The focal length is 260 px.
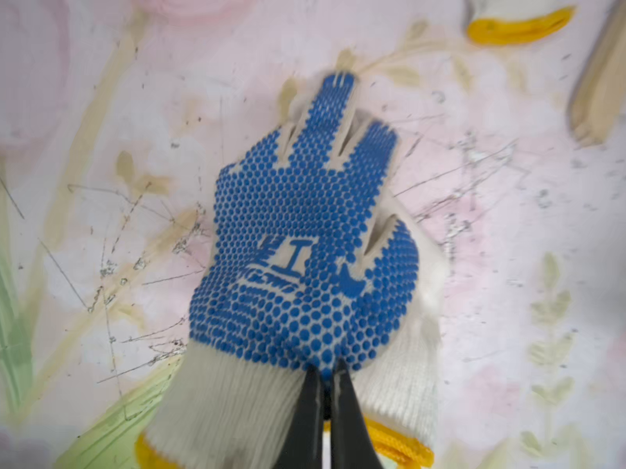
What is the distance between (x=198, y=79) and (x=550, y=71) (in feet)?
0.83

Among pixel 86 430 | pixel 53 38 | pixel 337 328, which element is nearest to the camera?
pixel 337 328

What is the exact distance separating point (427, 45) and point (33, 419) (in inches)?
14.08

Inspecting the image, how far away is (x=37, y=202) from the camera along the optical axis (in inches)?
6.91

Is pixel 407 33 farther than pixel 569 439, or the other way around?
pixel 569 439

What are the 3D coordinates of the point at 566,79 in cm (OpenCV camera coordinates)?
(19.2, -11.0, 18.7)

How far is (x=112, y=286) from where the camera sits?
0.18 metres

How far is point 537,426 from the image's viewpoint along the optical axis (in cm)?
21.0

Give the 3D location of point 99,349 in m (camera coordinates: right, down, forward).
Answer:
(-0.141, 0.072, 0.185)

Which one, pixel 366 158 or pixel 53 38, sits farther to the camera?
pixel 53 38

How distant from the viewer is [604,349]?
208 millimetres

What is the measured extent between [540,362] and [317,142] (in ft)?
0.79

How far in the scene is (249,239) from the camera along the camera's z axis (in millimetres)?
125

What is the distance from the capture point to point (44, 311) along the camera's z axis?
0.18m

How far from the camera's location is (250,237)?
12.5cm

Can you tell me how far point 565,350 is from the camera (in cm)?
20.6
